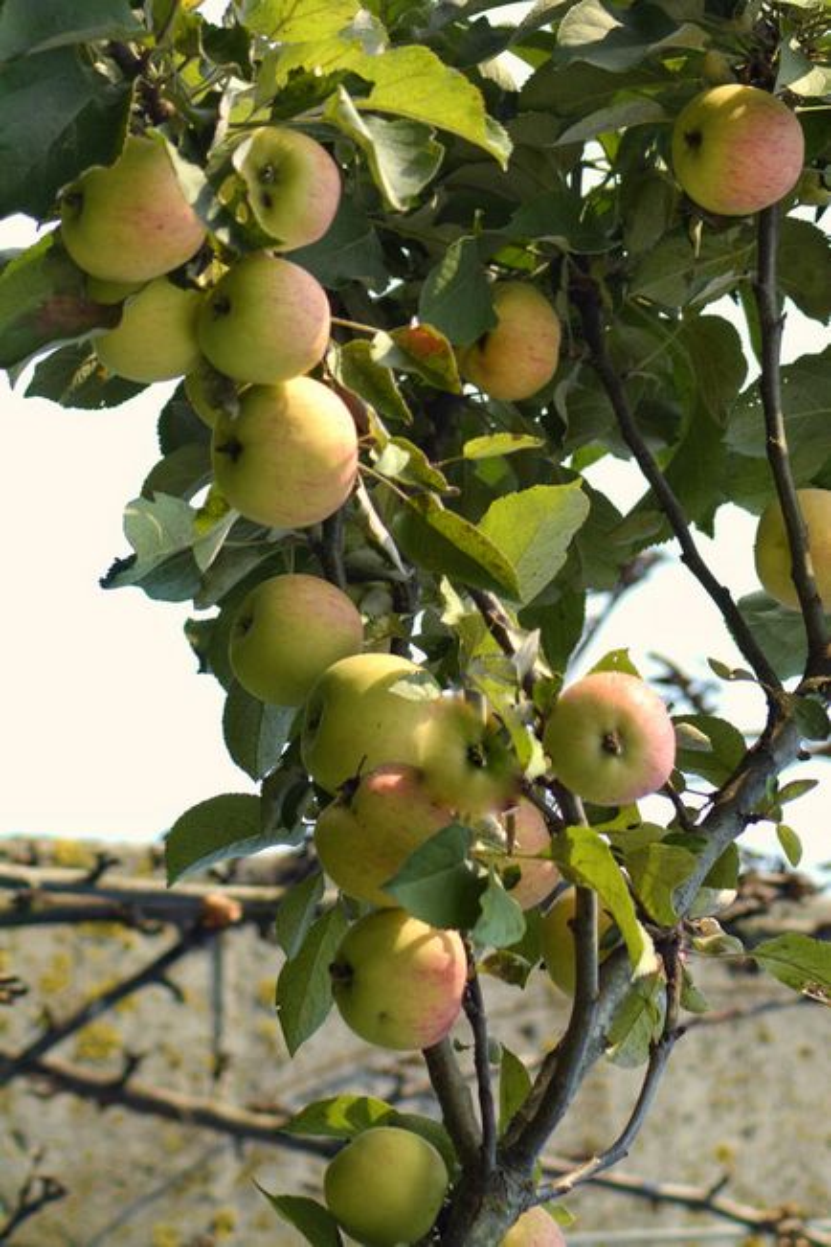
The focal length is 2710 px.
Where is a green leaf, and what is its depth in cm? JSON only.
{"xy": [309, 979], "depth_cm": 136.6}
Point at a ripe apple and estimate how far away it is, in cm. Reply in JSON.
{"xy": [399, 979], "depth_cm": 117.0}
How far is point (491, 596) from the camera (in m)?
1.182
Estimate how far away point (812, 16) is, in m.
1.356
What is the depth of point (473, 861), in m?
1.113
